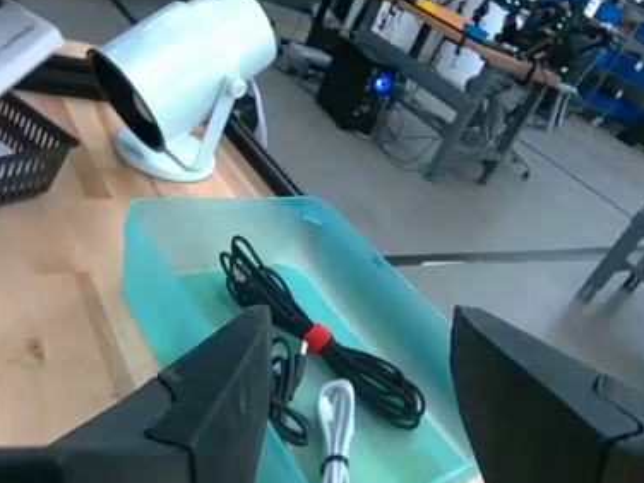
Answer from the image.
Lining up the fingers on the teal bin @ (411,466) means moving them 0.051 m right and 0.214 m down.
In the pointing direction, the distance still to close between the jaws and the teal bin is 0.196 m.
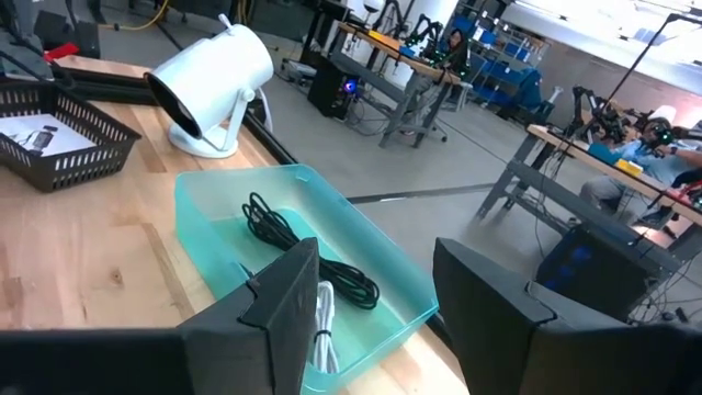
In the pointing direction, the distance still to close between the jaws and the black basket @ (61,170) is 0.243 m.
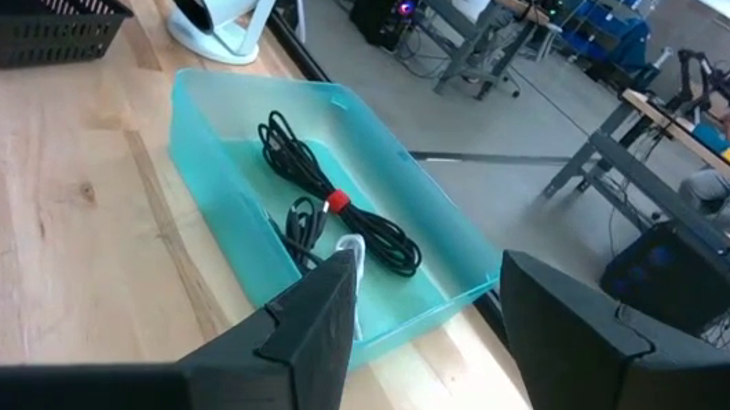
In the pointing direction, the distance still to close between the jaws and the black basket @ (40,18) is 0.253 m.
